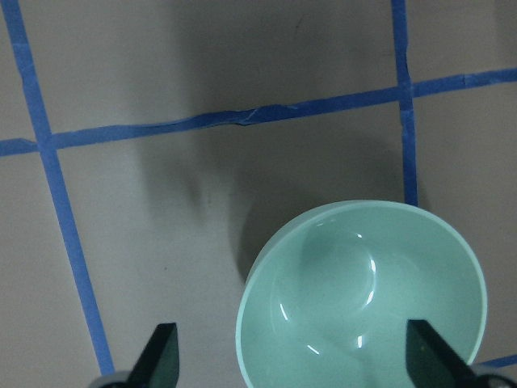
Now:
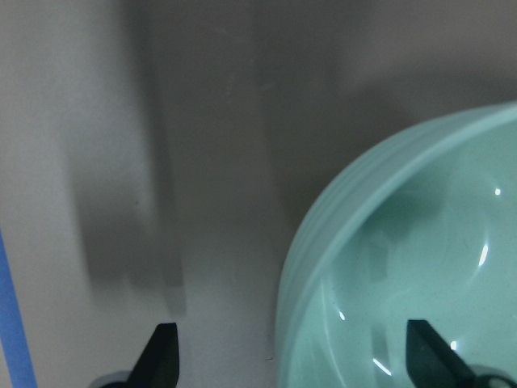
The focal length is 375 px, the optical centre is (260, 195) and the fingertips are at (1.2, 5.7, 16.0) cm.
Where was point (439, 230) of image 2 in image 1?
[335, 261]
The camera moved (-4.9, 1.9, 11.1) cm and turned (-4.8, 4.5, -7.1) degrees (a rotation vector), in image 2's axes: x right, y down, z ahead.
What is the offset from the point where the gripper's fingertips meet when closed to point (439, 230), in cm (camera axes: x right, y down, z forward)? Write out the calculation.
Match in image 1: (335, 261)
Lens distortion: small
With the camera's turn undone = (335, 261) rotated by (4.8, -4.5, 7.1) degrees = (298, 235)
Shift in x = 298 - 439 = -141 px
Pixels from centre = 298 - 260 = 38 px
Depth = (focal length * move right - pixels from centre * move ahead) / shift = (375 * (-4.9) - 38 * 11.1) / (-141) = (-1837.5 - 421.8) / (-141) = -2259.3 / (-141) = 16.0 cm
Right of the camera = (x - centre x) * depth / focal length = (439 - 260) * 16.0 / 375 = 7.6 cm
Down from the camera = (y - centre y) * depth / focal length = (230 - 195) * 16.0 / 375 = 1.5 cm
Offset = (right, down, depth) - fingertips = (7.6, 1.5, 16.0) - (1.2, 5.7, 16.0) = (6.4, -4.2, 0.0) cm
Between the fingers? no
